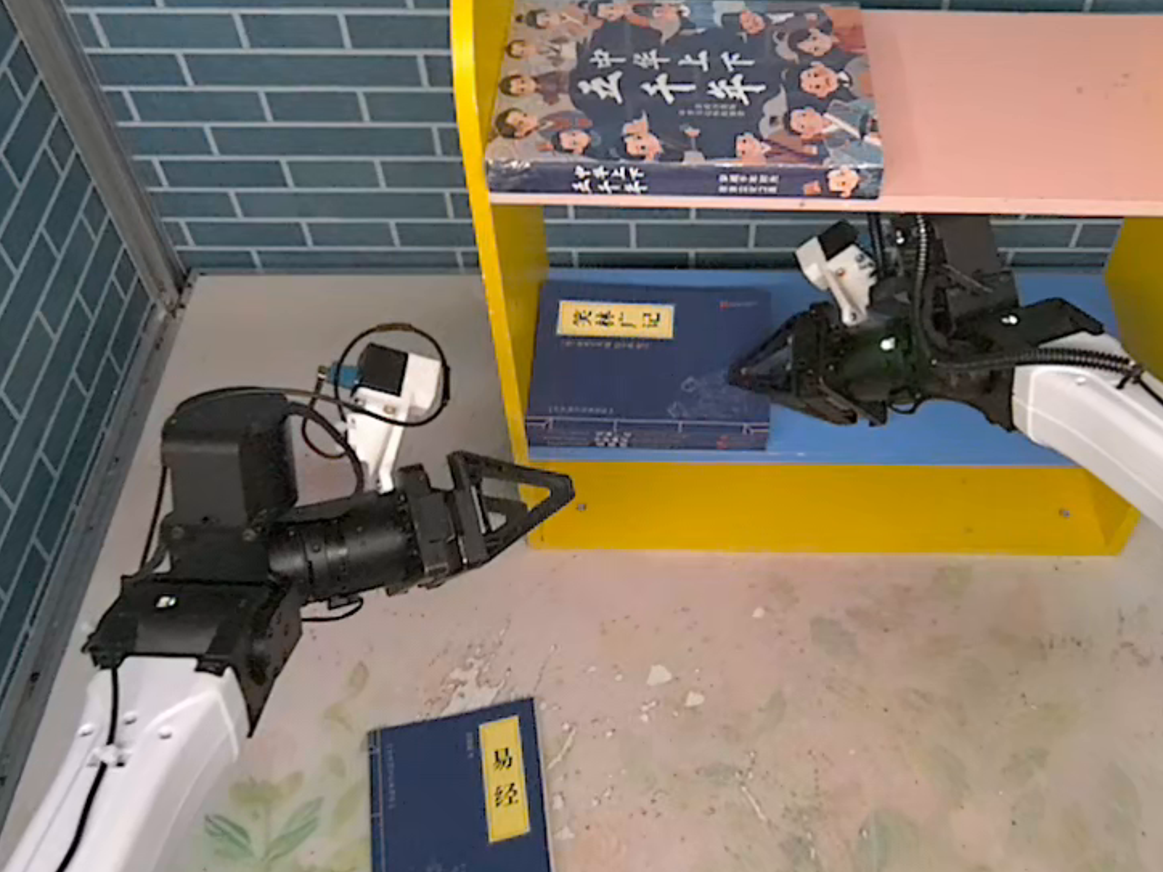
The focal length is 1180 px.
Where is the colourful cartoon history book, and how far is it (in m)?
(598, 97), 0.736 m
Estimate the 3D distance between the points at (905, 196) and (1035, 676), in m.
0.452
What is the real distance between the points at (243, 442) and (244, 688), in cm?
12.3
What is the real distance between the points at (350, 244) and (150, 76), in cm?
25.5
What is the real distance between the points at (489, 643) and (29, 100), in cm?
63.1
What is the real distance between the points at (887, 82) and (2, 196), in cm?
74.6
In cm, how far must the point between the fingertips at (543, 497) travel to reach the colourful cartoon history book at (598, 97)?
25.4
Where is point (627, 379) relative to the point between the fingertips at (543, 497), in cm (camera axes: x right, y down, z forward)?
4.4, -7.5, 17.7
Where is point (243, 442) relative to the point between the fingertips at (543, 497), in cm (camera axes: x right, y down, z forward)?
-13.6, -4.3, -14.8
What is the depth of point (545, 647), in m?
0.967
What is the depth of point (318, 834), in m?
0.870
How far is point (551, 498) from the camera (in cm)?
71.1
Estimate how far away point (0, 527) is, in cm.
99.2
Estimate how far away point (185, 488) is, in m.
0.604
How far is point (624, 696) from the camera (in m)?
0.951
